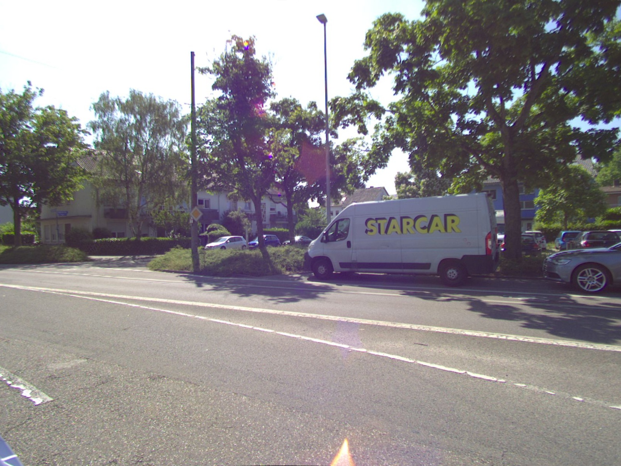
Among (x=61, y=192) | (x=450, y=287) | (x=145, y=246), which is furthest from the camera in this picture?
(x=145, y=246)

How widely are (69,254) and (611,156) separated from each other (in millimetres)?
28455

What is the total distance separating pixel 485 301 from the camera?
27.5ft

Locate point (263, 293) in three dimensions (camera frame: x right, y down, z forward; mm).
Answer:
(-1234, 1527, 9989)

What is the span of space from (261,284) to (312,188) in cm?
1342

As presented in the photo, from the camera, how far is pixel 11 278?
47.0 ft

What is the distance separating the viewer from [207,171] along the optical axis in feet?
56.9

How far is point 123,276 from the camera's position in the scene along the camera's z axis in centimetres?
1523

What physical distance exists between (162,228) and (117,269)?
1686 centimetres

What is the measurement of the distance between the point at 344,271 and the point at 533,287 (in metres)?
5.14

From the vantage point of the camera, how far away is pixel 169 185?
29.1m

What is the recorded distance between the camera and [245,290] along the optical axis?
10466 millimetres

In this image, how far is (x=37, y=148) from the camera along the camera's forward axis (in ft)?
80.1

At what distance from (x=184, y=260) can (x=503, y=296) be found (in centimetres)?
1280

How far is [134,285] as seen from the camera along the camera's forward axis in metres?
12.0

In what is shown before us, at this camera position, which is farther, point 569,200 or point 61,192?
point 569,200

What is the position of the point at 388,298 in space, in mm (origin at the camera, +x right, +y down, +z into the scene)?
(1762, 1453, 8941)

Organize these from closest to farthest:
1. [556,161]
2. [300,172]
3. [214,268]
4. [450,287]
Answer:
[450,287] < [556,161] < [214,268] < [300,172]

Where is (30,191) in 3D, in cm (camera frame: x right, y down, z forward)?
(-2078, -298, 2735)

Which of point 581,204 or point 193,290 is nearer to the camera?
point 193,290

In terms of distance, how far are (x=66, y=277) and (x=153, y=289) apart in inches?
244

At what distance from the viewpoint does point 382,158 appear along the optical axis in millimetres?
16087

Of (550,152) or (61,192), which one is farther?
(61,192)
